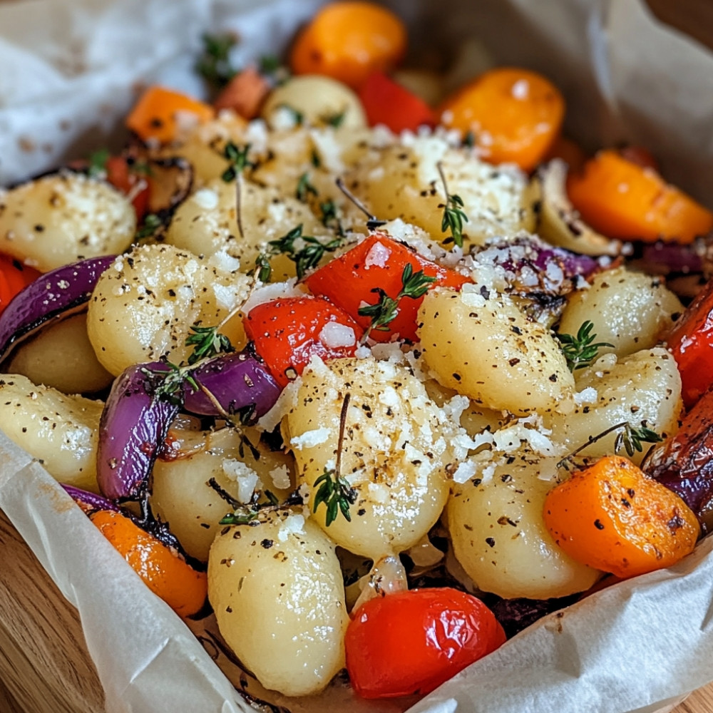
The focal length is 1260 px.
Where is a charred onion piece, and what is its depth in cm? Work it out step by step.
Location: (132, 432)
Opposite edges: (116, 498), (147, 363)
Apparent size = sqrt((147 - 116)^2 + (498 - 363)^2) = 139 px
Actual size ≈ 2.2 cm
Depth = focal length * actual size / apparent size = 1260 * 2.2 / 139 = 19.9 cm
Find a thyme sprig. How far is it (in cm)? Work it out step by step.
Location: (335, 482)
Opposite edges: (328, 526), (346, 393)
Apparent size = sqrt((346 - 328)^2 + (526 - 393)^2) = 134 px
Actual size ≈ 2.0 cm
Depth = focal length * actual size / apparent size = 1260 * 2.0 / 134 = 18.8 cm
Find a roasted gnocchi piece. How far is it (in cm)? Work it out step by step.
Location: (371, 452)
Opposite edges: (334, 361), (411, 546)
Apparent size = sqrt((411 - 334)^2 + (546 - 361)^2) = 200 px
Actual size ≈ 3.1 cm
Depth = focal length * actual size / apparent size = 1260 * 3.1 / 200 = 19.5 cm
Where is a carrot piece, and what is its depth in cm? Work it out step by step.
Location: (619, 520)
Opposite edges: (545, 500), (695, 540)
Apparent size = sqrt((695 - 545)^2 + (540 - 500)^2) = 155 px
Actual size ≈ 2.3 cm
Depth = focal length * actual size / apparent size = 1260 * 2.3 / 155 = 18.7 cm
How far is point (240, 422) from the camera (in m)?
0.21
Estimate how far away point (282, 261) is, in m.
0.23
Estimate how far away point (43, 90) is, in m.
0.30
